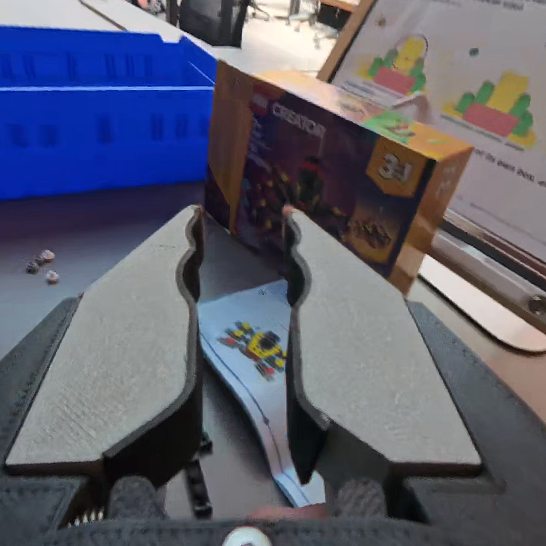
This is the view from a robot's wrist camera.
Q1. Need depth of point column 11, row 371 from the camera. Use mm. Just the number.
A1. 75

Q2. Distance from camera: which is greater, point column 423, row 421 or point column 487, row 237?
A2. point column 487, row 237

Q3. what is distance of point column 42, row 391 to the camera
Use mm. Just the number.
A3. 72

Q4. Does point column 263, row 509 or point column 355, row 410 sit farther from the camera?
A4. point column 263, row 509

Q5. How far into the scene is point column 332, row 125, counting from the camera in mm? Just the number.
A5. 278

